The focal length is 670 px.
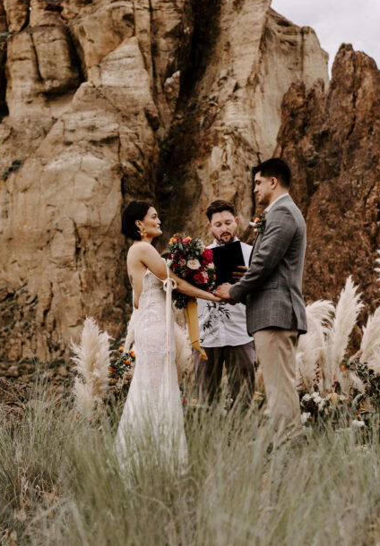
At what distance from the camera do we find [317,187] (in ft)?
59.3

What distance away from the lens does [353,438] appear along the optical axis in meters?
3.34

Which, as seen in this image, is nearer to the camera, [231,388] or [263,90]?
[231,388]

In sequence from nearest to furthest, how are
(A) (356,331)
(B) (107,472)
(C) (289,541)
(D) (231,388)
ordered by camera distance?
(C) (289,541) → (B) (107,472) → (D) (231,388) → (A) (356,331)

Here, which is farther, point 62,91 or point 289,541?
point 62,91

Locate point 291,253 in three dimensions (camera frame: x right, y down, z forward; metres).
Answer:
(0.80, -0.15, 5.26)

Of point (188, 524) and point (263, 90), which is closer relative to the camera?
point (188, 524)

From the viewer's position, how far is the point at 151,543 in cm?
237

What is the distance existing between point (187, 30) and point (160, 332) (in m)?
25.2

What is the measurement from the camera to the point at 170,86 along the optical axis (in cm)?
2785

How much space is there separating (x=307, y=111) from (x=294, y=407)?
17686mm

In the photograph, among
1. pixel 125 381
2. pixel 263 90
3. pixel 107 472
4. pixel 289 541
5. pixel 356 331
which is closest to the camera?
pixel 289 541

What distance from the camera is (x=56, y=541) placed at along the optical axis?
2730mm

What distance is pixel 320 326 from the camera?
5625 mm

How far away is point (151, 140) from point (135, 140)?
0.67m

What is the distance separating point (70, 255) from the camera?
81.8 ft

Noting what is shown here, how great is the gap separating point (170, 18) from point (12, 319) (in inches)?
559

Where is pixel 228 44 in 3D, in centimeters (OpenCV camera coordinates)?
(163, -990, 2821)

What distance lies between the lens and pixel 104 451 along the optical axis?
331 cm

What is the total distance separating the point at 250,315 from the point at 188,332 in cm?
82

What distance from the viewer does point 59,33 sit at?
28923 millimetres

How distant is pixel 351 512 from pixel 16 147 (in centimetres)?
2730

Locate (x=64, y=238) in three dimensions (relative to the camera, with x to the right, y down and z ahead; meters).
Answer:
(-4.66, -1.31, 25.13)
